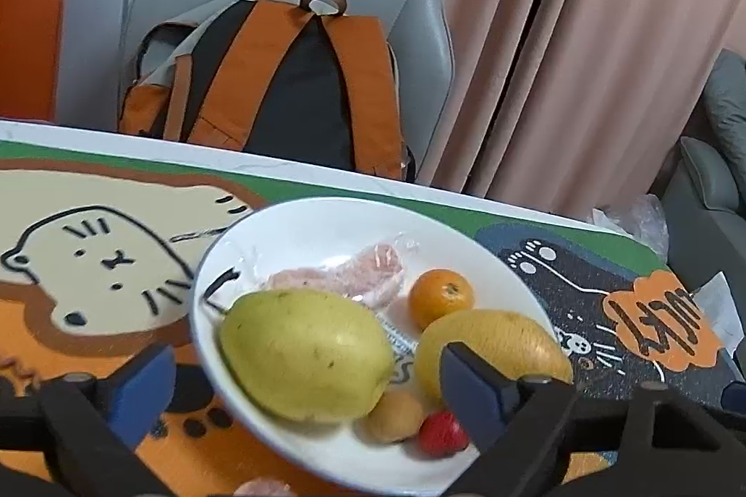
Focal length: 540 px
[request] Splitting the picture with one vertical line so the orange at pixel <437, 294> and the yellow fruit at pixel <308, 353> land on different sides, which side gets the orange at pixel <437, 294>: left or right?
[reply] right
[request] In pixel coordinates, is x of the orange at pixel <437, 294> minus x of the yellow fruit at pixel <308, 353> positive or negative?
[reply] positive
